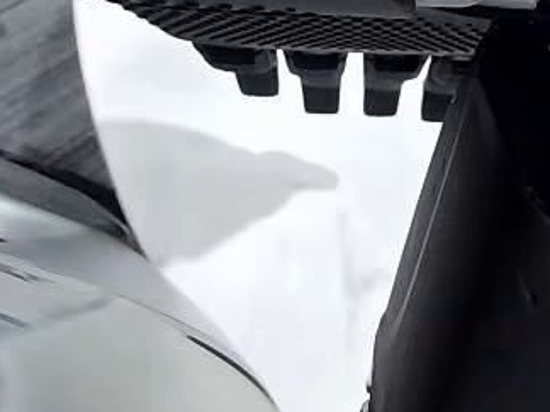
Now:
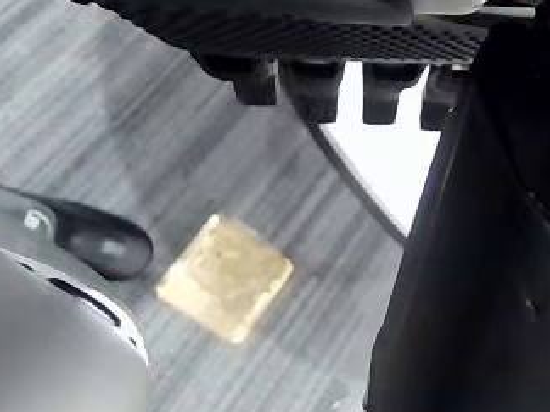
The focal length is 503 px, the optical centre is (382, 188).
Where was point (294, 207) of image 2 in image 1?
hidden
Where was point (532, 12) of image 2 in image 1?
on the gripper
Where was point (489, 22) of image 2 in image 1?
on the gripper
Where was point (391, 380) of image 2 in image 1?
on the gripper
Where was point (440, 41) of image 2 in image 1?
on the gripper
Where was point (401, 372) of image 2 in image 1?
on the gripper
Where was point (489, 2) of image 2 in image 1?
on the gripper
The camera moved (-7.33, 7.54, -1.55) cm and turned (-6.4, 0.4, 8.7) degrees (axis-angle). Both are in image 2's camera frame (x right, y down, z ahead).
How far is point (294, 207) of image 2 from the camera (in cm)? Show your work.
In image 1: hidden, so can't triangulate
Estimated depth ≈ 66.1 cm
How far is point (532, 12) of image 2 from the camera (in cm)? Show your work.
In image 1: it moves with the camera, so can't triangulate
Estimated depth ≈ 6.0 cm
